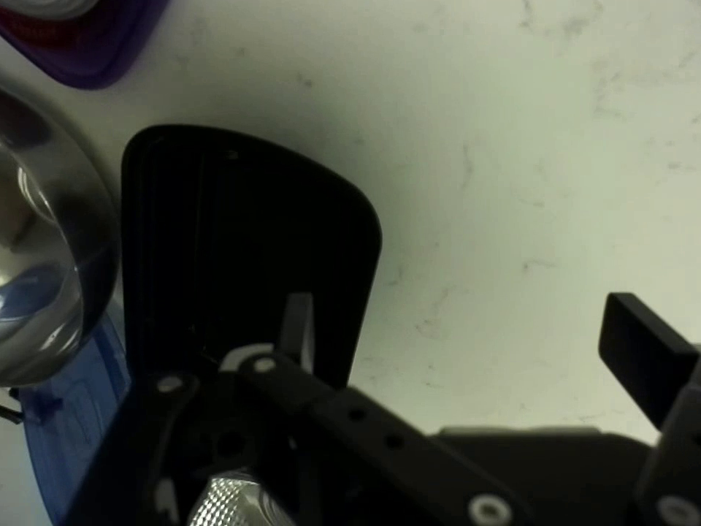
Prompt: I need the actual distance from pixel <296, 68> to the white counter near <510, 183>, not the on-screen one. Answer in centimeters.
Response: About 13.4cm.

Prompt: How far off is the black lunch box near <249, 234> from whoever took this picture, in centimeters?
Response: About 34.9cm.

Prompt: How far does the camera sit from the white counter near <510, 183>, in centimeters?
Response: About 28.6cm.

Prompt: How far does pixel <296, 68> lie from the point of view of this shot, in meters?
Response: About 0.298m.

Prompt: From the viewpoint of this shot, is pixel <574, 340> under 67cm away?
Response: Yes.

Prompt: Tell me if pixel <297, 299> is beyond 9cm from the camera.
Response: Yes.

